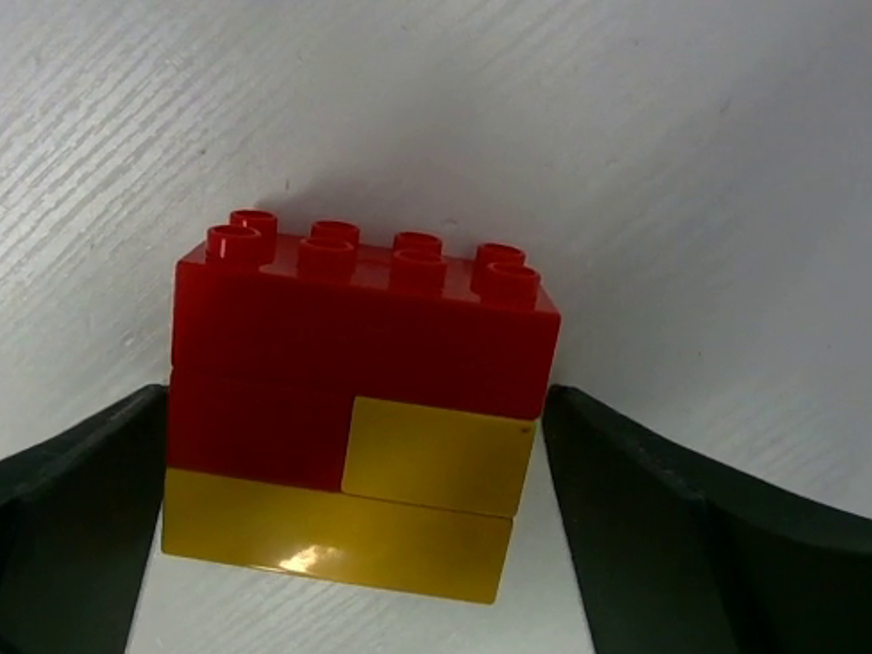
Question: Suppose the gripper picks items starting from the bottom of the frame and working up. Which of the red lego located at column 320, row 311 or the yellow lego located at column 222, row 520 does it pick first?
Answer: The yellow lego.

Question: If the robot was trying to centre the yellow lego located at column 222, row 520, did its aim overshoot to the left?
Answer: No.

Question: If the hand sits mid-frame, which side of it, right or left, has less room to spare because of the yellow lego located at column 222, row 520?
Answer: Left.

